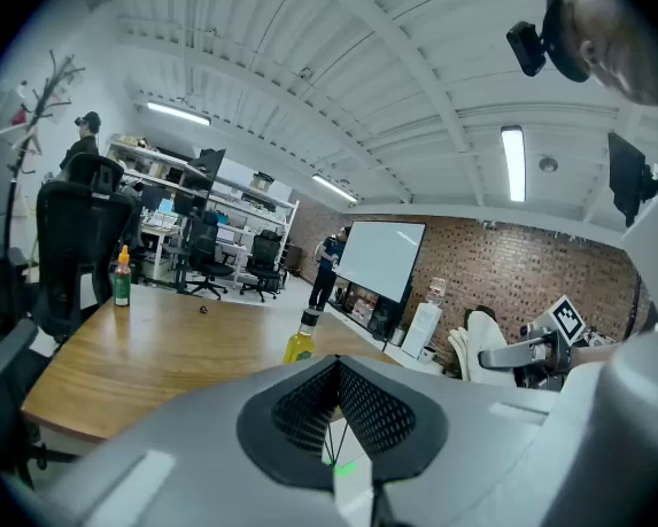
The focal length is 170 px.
- I'd like the distance from the camera to point (278, 146). Reply in plain English.
- Somewhere near 3.17 m.
- I'd like the distance from the camera to point (254, 291). Reply in plain English.
- Somewhere near 3.02 m.
- I'd like the distance from the camera to point (210, 214). Reply in plain English.
- Somewhere near 2.21 m.
- I'd like the distance from the camera to point (400, 204). Reply in plain English.
- Somewhere near 3.63 m.
- I'd like the distance from the camera to point (462, 310). Reply in plain English.
- Somewhere near 2.21 m.
- I'd like the distance from the camera to point (226, 223). Reply in plain English.
- Somewhere near 2.95 m.
- How far back from the lens is point (435, 125)? Reply in plain English.
- Its depth is about 1.53 m.
